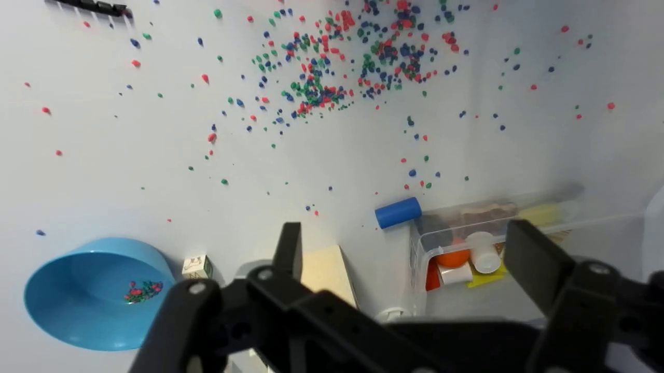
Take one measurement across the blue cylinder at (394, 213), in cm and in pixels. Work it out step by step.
Real span: about 6.4 cm
Edges: (377, 220), (419, 205)
Span in pixels = sqrt((419 - 377)^2 + (220 - 205)^2) = 45 px
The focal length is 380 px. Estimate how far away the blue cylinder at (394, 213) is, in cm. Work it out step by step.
Distance = focal length * real span / span in pixels = 380 * 6.4 / 45 = 54.0 cm
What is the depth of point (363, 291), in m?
0.65
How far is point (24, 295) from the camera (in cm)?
44.2
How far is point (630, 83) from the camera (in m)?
0.52
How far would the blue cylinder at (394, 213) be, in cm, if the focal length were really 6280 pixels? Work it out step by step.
Distance = focal length * real span / span in pixels = 6280 * 6.4 / 45 = 893.2 cm
